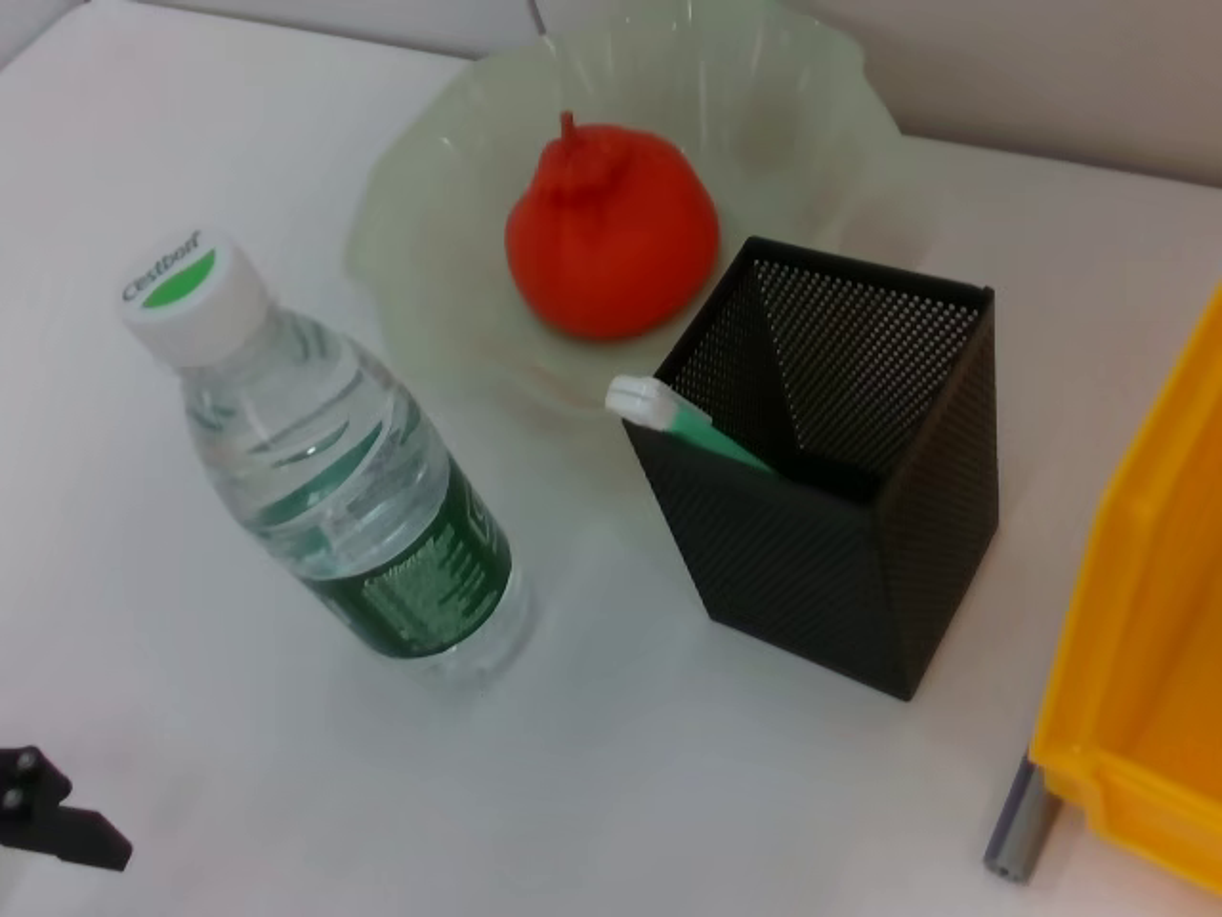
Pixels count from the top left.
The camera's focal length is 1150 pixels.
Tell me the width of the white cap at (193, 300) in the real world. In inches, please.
Just about 1.2 inches.
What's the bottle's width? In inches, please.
My estimate is 2.2 inches.
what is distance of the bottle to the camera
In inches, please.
I'd estimate 12.0 inches.
